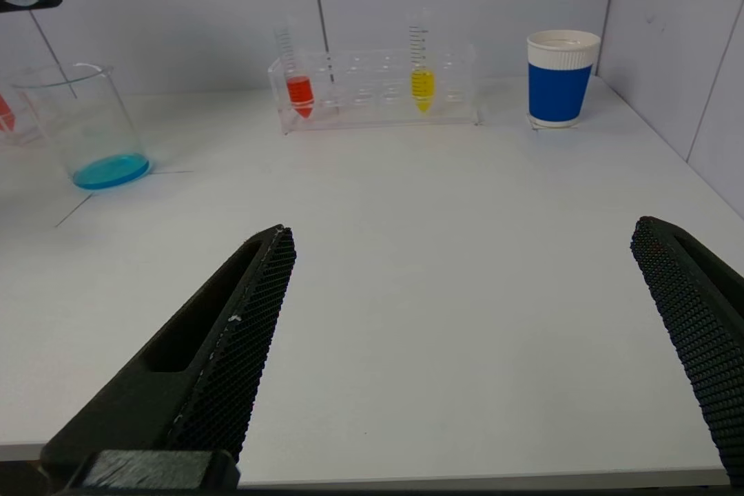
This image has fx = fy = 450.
how wide would u say the cup at x=561, y=49 is
Give it in millimeters.
Side to side, the width of the cup at x=561, y=49 is about 63 mm.
How long is the cup at x=561, y=49 from one end to the other? Give it in millimeters.
End to end, the cup at x=561, y=49 spans about 109 mm.
What's the camera depth reading for the cup at x=561, y=49? Give it in millimeters.
The cup at x=561, y=49 lies at roughly 458 mm from the camera.
